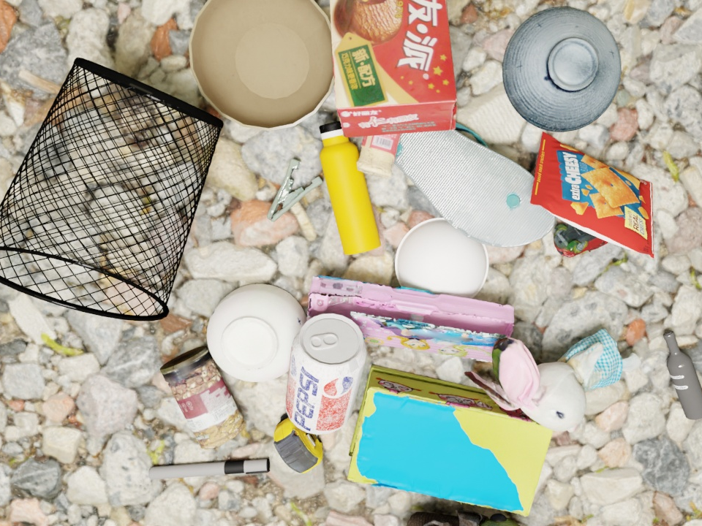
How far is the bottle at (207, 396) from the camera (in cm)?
76.9
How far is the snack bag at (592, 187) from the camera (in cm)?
73.5
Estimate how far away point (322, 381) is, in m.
0.694
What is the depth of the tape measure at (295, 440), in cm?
78.2
